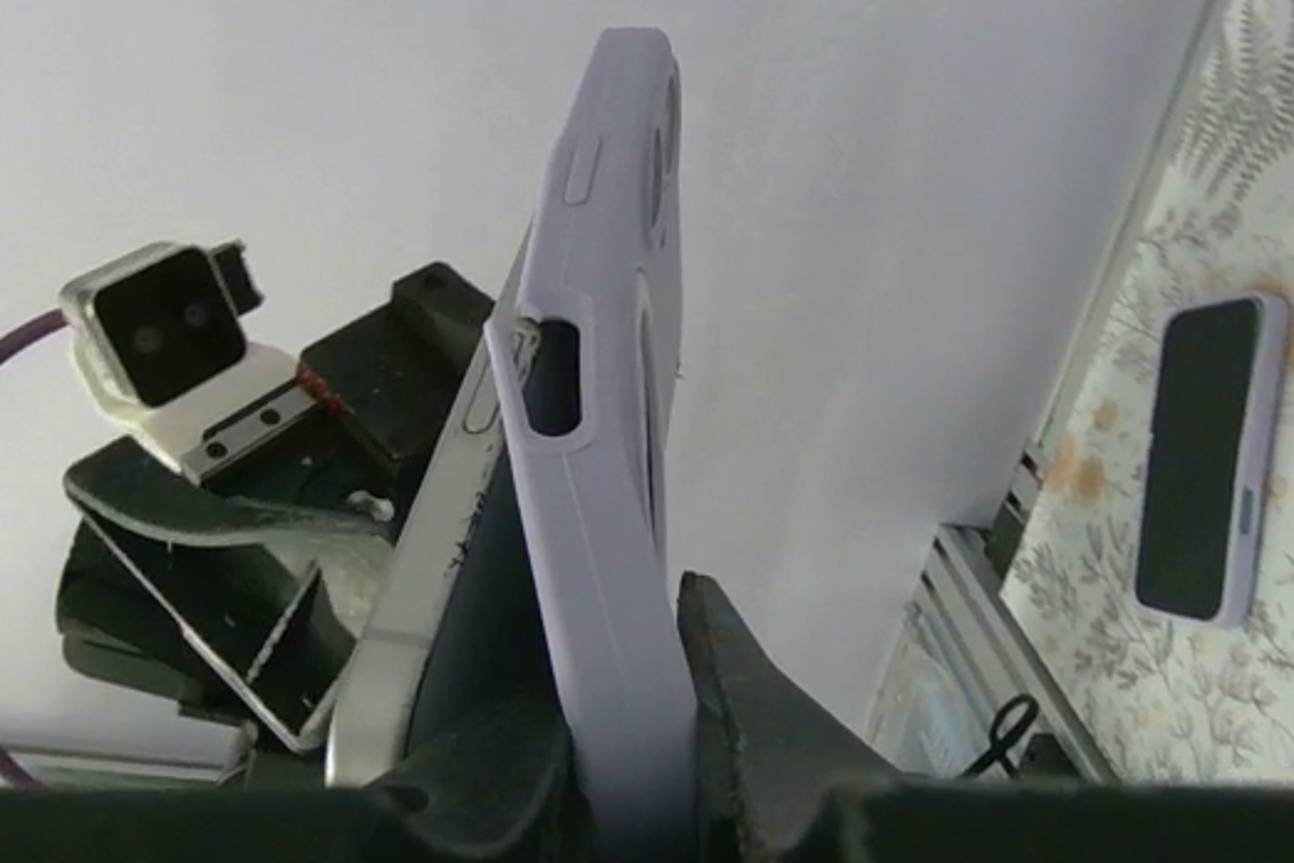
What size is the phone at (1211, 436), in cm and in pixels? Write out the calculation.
Actual size: about 14.9 cm
Endpoints: (1186, 622), (1231, 297)
Size in the image = sqrt((1231 - 1186)^2 + (622 - 297)^2) = 328 px
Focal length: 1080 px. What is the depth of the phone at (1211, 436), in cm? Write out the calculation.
Distance = focal length * actual size / size in the image = 1080 * 14.9 / 328 = 49.1 cm
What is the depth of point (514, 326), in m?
0.12
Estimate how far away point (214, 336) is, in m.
0.34
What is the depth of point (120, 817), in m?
0.03
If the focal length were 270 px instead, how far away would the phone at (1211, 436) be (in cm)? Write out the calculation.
Distance = focal length * actual size / size in the image = 270 * 14.9 / 328 = 12.3 cm
